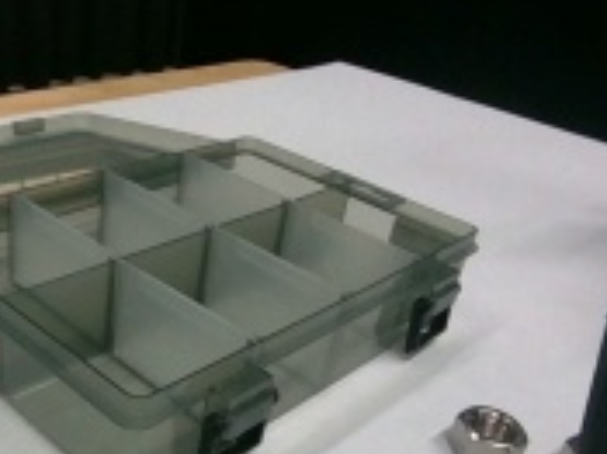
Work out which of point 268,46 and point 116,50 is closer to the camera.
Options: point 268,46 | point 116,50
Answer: point 268,46
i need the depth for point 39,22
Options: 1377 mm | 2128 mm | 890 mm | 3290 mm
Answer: 2128 mm
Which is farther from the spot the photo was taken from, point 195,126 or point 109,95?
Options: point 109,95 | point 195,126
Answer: point 109,95
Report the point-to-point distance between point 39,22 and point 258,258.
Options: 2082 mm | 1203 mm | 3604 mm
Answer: 2082 mm
